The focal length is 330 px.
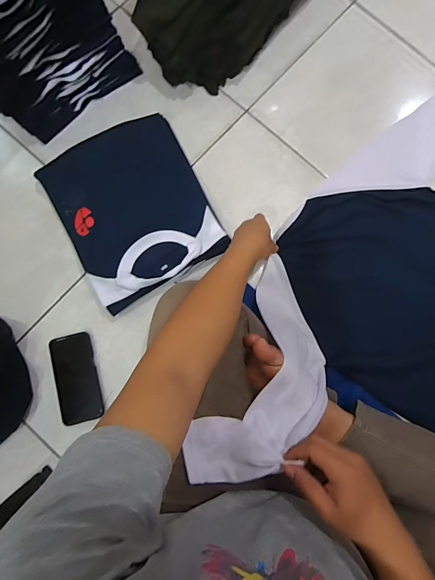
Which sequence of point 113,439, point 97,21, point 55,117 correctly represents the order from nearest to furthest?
point 113,439 < point 97,21 < point 55,117

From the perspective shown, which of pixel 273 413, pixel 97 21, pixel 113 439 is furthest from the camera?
pixel 97 21

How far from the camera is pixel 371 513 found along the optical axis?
0.362 meters

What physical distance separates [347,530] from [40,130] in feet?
2.890

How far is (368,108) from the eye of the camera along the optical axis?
2.472ft

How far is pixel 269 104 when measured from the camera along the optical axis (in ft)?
2.503

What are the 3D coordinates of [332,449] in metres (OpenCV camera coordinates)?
(0.137, 0.190, 0.391)

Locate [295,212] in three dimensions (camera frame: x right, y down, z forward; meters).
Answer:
(0.172, -0.170, 0.720)

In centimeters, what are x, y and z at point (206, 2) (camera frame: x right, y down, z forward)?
(-2.0, -54.7, 62.3)

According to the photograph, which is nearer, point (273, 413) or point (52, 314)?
point (273, 413)

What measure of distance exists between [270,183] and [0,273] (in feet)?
2.034

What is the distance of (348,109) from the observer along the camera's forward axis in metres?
0.758

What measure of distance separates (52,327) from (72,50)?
0.553 metres

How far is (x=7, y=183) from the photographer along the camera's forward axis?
72.2 centimetres

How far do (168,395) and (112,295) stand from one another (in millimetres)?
314

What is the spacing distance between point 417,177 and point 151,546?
0.830m

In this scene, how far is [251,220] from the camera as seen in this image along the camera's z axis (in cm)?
65.5

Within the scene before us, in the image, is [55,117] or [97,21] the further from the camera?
[55,117]

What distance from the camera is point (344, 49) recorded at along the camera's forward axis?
2.550 feet

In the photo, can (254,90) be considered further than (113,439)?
Yes

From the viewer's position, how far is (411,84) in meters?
0.768

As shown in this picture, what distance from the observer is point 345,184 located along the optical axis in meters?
0.739

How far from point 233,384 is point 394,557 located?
26.4cm
